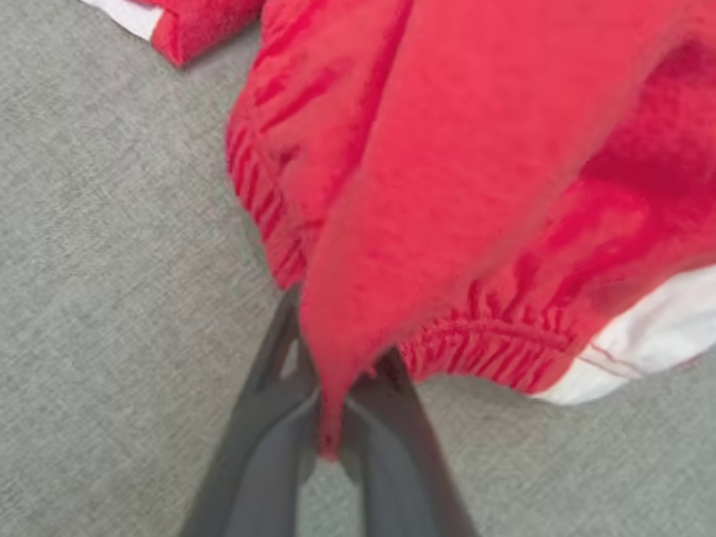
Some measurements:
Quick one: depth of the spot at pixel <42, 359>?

Roughly 0.142m.

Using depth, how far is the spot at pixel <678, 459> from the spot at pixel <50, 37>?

Estimated: 0.207m.

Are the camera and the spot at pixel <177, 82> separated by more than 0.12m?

yes

